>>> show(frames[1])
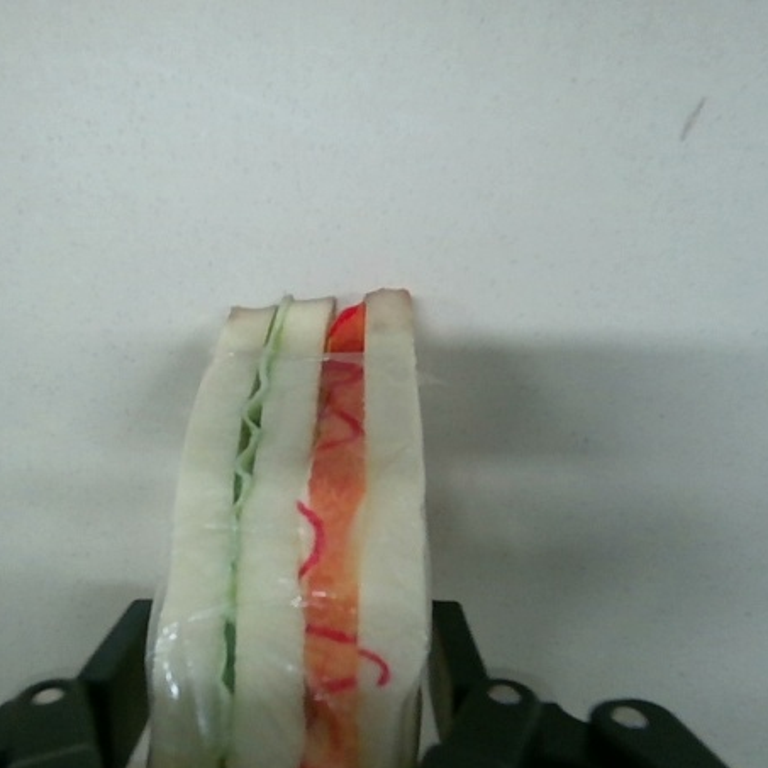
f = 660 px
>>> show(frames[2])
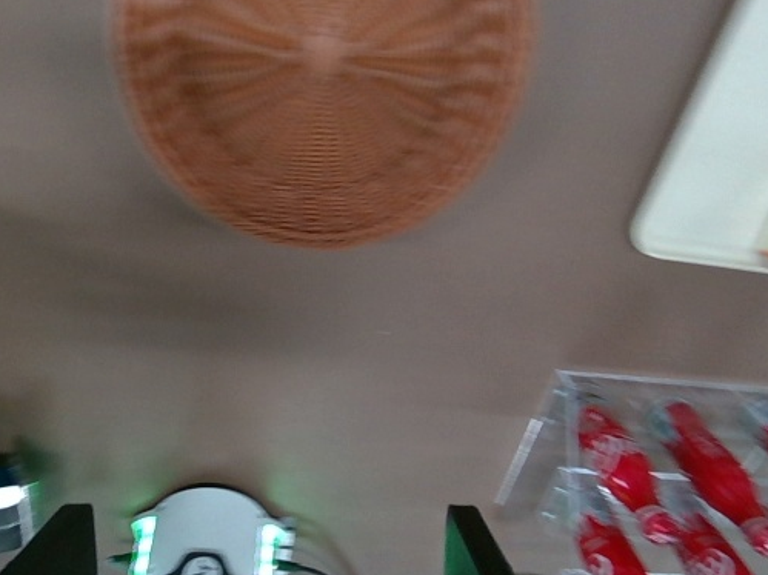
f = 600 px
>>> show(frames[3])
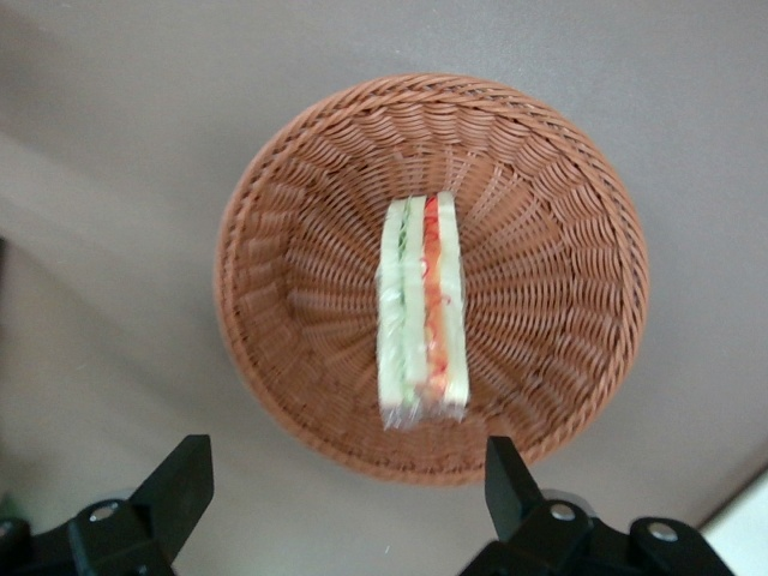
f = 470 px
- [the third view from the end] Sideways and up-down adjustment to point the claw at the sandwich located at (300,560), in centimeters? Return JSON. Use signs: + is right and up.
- {"right_cm": 0, "up_cm": 3}
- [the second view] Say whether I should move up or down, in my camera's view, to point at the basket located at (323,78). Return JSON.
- {"result": "up"}
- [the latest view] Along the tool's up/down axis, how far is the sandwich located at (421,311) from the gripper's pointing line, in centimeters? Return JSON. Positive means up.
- {"up_cm": 2}
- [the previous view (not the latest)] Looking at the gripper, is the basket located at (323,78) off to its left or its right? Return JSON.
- {"result": "right"}
